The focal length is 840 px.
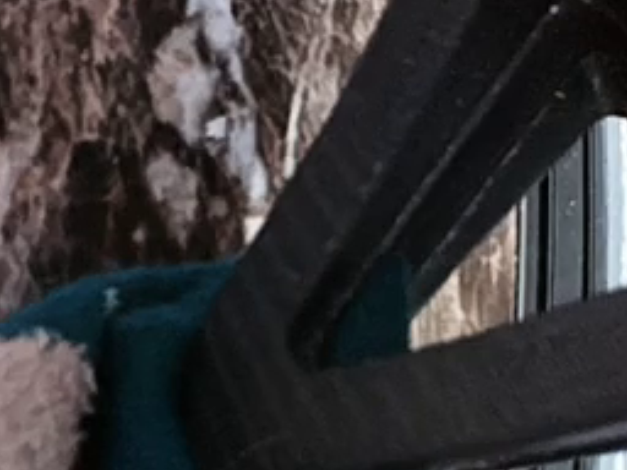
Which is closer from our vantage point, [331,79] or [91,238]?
[91,238]

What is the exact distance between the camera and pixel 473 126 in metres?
0.080

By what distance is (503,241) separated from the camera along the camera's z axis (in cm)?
17.1

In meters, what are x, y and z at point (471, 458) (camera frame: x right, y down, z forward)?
(0.013, 0.018, 0.066)

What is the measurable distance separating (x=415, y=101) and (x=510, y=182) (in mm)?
24

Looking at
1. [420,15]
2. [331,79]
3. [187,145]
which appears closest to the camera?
[420,15]

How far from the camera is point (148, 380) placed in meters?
0.079

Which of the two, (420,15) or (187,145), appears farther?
(187,145)

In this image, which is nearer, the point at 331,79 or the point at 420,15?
the point at 420,15

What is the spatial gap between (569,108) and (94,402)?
0.061 m

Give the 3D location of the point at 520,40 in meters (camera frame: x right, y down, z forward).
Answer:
(0.019, -0.018, 0.077)

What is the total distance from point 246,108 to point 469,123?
0.040 meters

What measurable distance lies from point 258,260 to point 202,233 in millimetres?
25

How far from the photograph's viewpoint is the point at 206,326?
0.081 metres

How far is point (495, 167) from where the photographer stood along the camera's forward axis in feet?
0.292

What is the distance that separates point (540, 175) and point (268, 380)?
0.141 ft

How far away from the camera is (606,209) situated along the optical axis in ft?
0.738

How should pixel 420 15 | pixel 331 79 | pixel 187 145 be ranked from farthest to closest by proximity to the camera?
pixel 331 79, pixel 187 145, pixel 420 15

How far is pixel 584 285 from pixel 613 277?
0.052ft

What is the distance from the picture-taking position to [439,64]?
7.3 cm

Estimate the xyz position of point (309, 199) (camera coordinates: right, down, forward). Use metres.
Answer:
(0.000, -0.003, 0.078)

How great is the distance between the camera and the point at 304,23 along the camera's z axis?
12.2 cm

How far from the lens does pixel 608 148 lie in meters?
0.228
